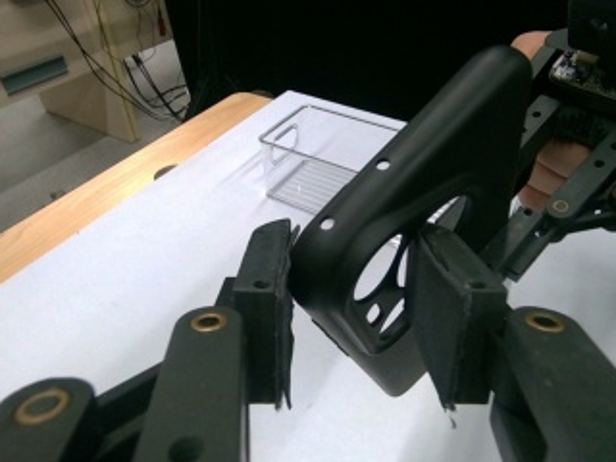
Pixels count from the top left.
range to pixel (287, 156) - 422 mm
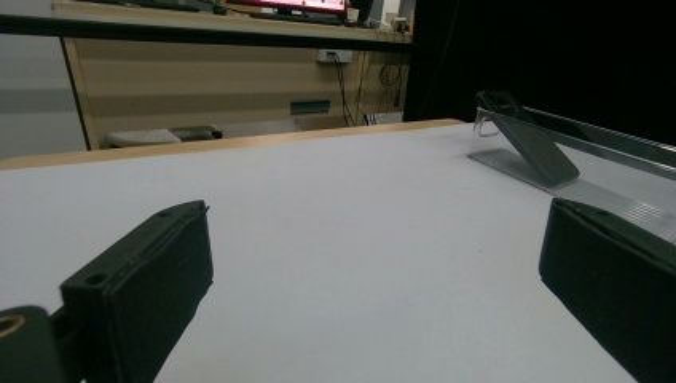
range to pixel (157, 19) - 1184 mm
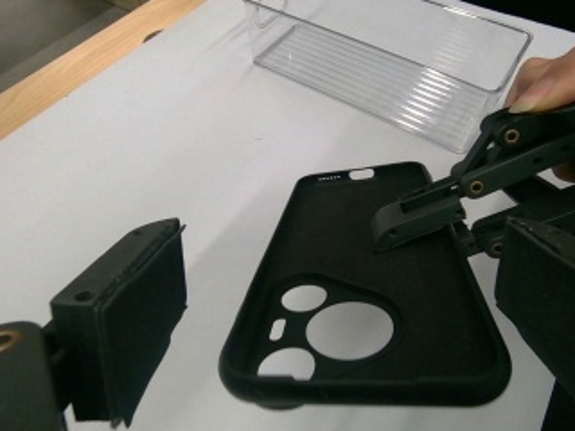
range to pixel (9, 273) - 304 mm
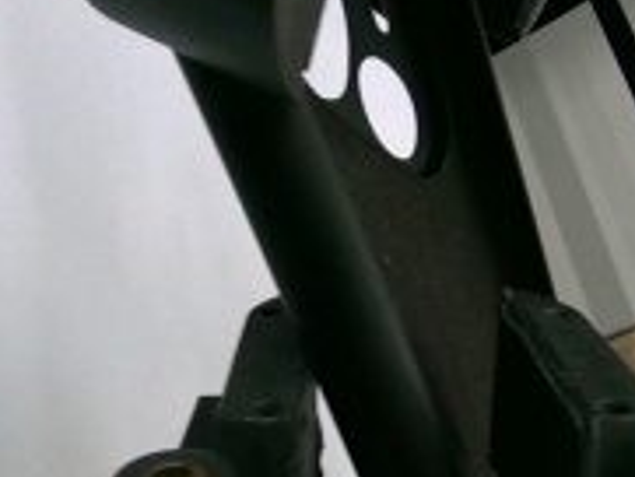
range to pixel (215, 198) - 315 mm
